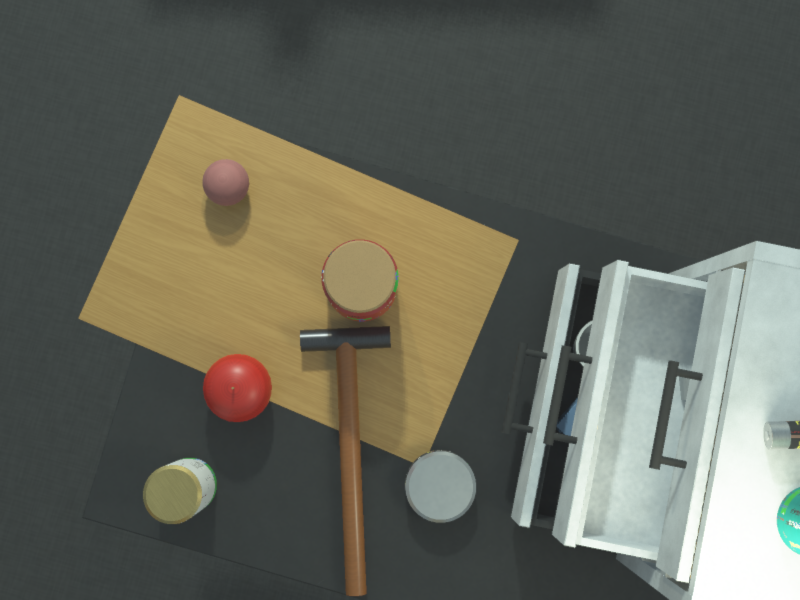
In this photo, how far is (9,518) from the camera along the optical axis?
2.062 m

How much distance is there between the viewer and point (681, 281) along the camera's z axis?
1215 millimetres

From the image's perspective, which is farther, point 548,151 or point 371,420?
point 548,151

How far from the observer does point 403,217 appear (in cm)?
140.8

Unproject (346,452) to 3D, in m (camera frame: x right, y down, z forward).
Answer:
(-0.065, 0.184, 1.362)

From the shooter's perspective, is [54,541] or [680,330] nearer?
[680,330]

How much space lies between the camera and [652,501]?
1264 millimetres

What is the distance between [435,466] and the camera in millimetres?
1352

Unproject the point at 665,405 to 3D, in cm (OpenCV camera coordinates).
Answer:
(26.4, 10.5, 112.2)

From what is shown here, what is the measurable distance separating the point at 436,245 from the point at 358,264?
0.173 meters

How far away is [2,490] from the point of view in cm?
206.6

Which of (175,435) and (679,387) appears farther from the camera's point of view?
(175,435)

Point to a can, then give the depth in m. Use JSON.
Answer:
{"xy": [179, 490], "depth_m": 1.260}

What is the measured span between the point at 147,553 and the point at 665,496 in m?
1.127

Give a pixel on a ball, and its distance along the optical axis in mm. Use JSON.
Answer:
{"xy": [225, 182], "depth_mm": 1351}

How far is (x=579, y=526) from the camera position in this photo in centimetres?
119.5

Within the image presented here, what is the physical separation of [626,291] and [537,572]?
388mm

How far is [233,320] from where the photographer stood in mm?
1396

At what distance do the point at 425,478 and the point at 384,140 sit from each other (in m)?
0.929
